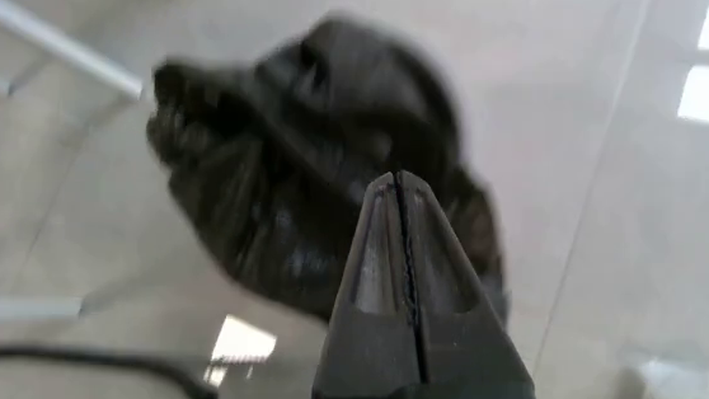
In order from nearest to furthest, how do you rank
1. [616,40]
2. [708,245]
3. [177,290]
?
[708,245]
[616,40]
[177,290]

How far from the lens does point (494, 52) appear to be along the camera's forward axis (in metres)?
0.570

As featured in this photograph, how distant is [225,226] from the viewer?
0.993 feet

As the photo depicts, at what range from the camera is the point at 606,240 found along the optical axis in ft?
1.551

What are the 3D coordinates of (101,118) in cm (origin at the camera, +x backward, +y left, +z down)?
(-76.5, 46.5, -14.8)

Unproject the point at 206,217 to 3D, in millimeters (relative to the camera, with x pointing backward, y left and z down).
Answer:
(-309, 110, 14)

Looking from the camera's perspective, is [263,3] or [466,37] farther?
[263,3]

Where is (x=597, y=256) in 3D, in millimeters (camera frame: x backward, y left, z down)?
(-472, -288, 67)

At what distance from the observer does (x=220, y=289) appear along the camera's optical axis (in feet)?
2.018

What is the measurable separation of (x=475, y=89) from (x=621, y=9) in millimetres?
210

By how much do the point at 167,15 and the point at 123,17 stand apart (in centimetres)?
11.0

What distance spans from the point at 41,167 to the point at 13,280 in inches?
8.26

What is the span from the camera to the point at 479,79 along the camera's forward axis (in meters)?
0.568

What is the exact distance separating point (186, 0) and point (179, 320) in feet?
1.870

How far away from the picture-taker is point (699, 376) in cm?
38.5

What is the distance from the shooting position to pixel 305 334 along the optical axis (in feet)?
1.861

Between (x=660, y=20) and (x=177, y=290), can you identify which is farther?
(x=177, y=290)

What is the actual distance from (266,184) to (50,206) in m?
0.658

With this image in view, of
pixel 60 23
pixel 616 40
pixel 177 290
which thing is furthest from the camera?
pixel 60 23

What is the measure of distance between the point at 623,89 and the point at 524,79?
0.120 meters

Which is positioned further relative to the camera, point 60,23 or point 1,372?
point 60,23

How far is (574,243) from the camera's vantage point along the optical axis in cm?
48.4

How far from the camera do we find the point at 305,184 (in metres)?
0.299
